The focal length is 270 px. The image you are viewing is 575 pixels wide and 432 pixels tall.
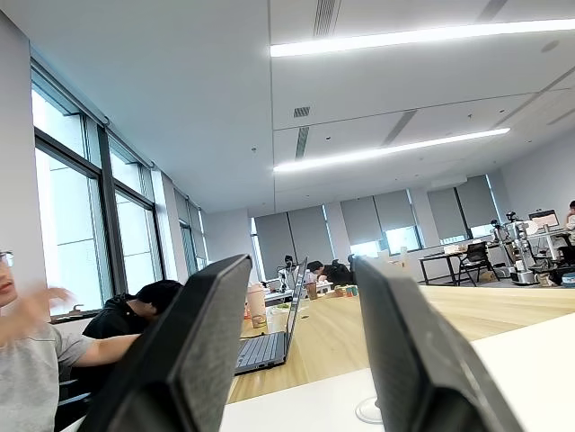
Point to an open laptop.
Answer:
(269, 342)

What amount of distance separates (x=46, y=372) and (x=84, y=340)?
6.57 inches

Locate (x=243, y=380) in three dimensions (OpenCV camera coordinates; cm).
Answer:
(-8.7, 25.1, 47.7)

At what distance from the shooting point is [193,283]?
0.236 ft

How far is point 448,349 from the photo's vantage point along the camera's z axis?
0.201 feet

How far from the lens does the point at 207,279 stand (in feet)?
0.239

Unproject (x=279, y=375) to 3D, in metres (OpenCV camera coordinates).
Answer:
(-0.023, 0.233, 0.456)

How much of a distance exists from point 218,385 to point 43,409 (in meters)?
0.946

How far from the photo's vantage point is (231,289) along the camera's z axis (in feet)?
0.255

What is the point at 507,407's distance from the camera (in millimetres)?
54

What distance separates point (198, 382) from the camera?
5.7 cm

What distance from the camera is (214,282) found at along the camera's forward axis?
2.79 inches

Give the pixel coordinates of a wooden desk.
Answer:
(360, 329)

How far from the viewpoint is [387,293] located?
7.1 cm
